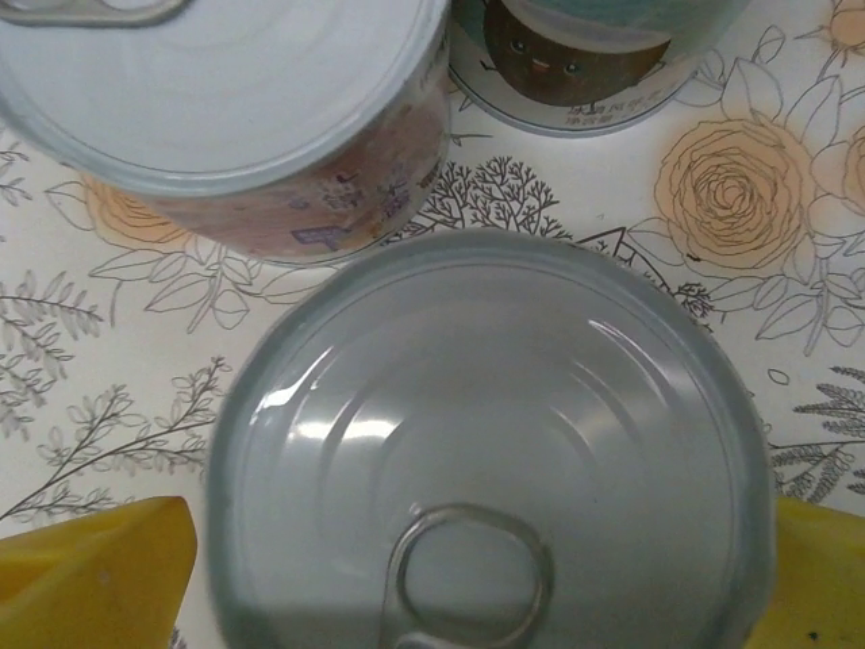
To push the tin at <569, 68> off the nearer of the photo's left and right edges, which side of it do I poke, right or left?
left
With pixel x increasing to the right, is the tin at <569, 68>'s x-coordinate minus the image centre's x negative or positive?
positive
